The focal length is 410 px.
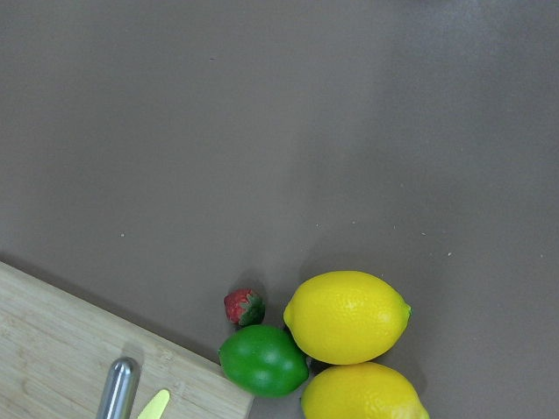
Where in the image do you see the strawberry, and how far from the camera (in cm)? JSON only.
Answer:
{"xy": [244, 308], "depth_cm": 32.9}

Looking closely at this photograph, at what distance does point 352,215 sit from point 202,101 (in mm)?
175

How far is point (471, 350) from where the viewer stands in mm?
310

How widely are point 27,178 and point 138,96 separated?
15.3 centimetres

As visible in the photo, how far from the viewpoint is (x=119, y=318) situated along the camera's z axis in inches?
15.10

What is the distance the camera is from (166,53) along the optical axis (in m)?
0.39

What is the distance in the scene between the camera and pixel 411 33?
1.090ft

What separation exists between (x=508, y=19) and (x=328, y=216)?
208mm

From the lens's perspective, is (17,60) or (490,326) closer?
(490,326)

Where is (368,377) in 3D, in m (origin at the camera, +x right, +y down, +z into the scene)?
(0.062, 0.118, 0.284)

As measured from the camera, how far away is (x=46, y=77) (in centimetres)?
42.9

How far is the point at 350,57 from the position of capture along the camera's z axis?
0.34 m

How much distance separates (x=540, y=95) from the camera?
12.03 inches

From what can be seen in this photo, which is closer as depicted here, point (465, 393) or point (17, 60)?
point (465, 393)

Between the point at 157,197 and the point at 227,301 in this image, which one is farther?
the point at 157,197

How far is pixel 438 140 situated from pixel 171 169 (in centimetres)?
23.8

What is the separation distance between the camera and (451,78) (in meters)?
0.32

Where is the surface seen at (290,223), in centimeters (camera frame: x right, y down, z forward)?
(0.9, 1.2, 35.2)
